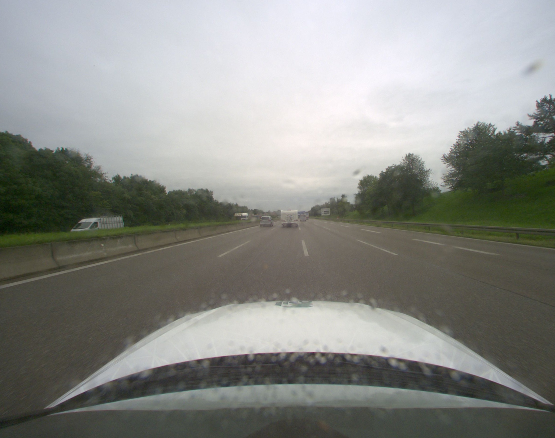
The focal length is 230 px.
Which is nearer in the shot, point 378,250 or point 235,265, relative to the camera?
point 235,265

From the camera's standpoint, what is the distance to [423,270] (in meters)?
5.97

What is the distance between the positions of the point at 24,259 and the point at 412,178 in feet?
166

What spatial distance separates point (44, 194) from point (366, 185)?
7009 cm

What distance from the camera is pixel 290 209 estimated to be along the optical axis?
35259 millimetres

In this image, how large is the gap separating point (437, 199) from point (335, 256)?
160ft

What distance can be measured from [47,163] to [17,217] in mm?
10567

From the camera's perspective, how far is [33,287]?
17.8 feet

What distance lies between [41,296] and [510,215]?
34060mm

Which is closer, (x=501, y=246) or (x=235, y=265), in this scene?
(x=235, y=265)

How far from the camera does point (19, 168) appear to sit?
1328 inches

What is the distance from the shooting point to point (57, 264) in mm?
7457

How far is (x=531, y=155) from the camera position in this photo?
82.2 ft

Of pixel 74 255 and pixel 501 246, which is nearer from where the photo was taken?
pixel 74 255

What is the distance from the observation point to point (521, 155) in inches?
1022

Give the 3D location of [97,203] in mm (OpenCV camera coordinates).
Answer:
(-33655, -3003, 44603)

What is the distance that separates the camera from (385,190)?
2058 inches

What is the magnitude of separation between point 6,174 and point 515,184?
220ft

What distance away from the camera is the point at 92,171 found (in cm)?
5264

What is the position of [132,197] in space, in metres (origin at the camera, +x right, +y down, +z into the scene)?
(-35.89, -5.37, 58.35)

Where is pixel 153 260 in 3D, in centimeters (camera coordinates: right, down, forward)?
(-441, 147, 839)

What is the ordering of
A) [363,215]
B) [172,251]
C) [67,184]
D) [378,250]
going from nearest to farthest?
1. [378,250]
2. [172,251]
3. [67,184]
4. [363,215]

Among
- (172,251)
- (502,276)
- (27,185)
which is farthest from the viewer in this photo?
(27,185)
